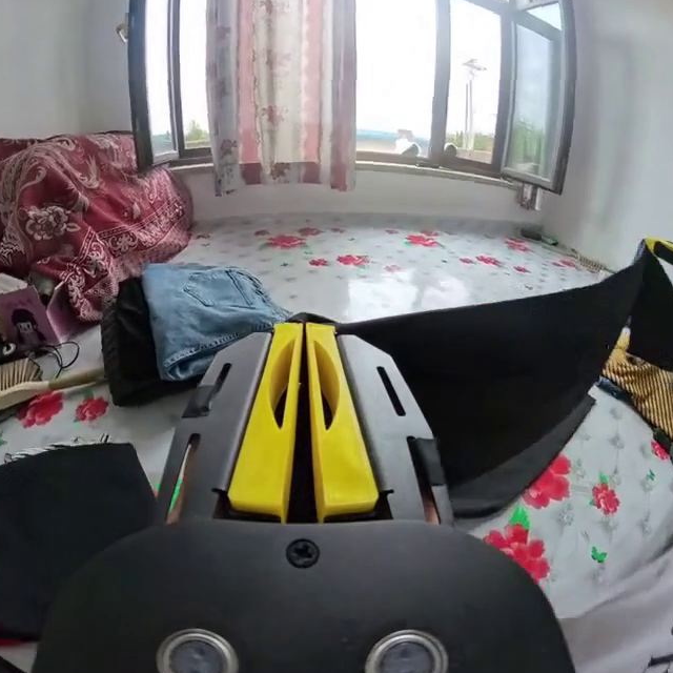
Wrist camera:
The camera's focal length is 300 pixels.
Query: Compare pixel x=57, y=303 with pixel x=110, y=372: which one is closer to the camera?
Result: pixel x=110, y=372
Query: What is the depth value of pixel x=364, y=509, in cm? Round it. Just the number.
Result: 6
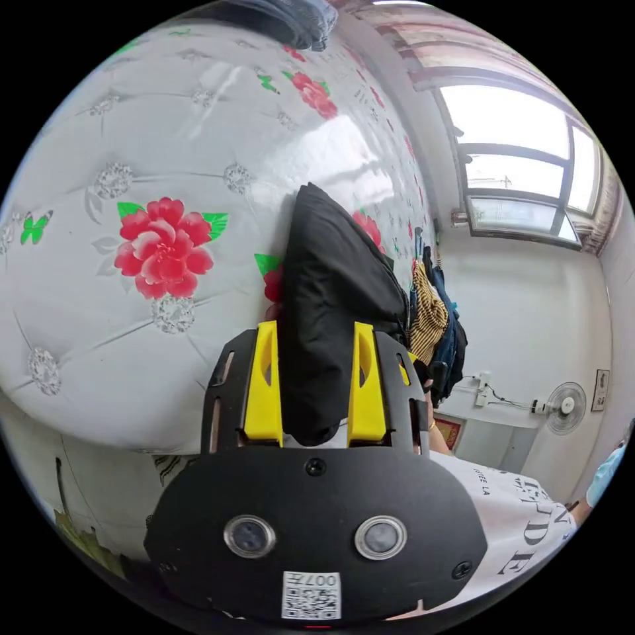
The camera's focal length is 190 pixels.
Query: Compare pixel x=317, y=194 with pixel x=174, y=441: which one is closer to the camera?
Result: pixel x=174, y=441
Query: What is the depth value of pixel x=484, y=328, in cm? Round it. Just the number.
Result: 103
